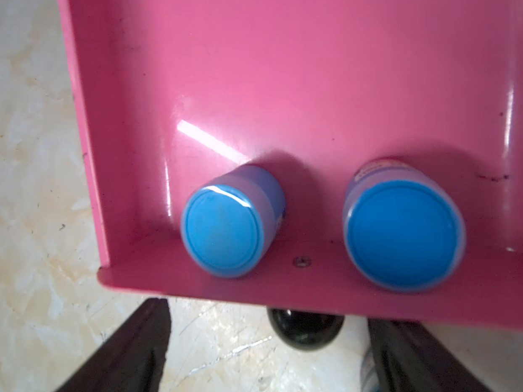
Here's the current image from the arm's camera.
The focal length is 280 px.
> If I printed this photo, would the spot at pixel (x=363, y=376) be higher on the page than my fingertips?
Nope.
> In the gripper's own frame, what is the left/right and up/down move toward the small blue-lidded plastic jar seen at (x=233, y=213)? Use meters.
To line the gripper up with the small blue-lidded plastic jar seen at (x=233, y=213) in its own frame, it should move 0.012 meters left and 0.029 meters up.
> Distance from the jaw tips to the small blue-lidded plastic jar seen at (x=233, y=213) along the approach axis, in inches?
The small blue-lidded plastic jar seen at (x=233, y=213) is 0.6 inches ahead.
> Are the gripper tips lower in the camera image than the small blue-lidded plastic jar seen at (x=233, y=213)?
Yep.
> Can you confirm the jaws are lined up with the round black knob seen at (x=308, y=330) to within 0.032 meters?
yep
